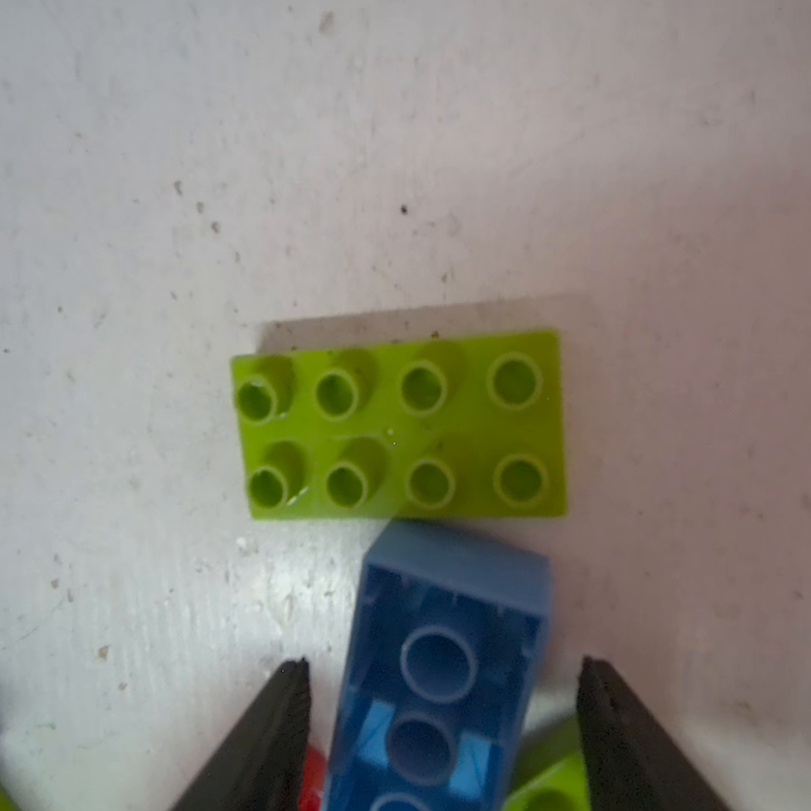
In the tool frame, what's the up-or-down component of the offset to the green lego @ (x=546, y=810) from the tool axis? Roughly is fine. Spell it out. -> Down one inch.
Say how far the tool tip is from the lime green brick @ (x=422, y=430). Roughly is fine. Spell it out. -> Two inches.
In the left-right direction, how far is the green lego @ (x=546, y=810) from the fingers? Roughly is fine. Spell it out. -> Right one inch.
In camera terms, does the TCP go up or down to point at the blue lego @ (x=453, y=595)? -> Up.
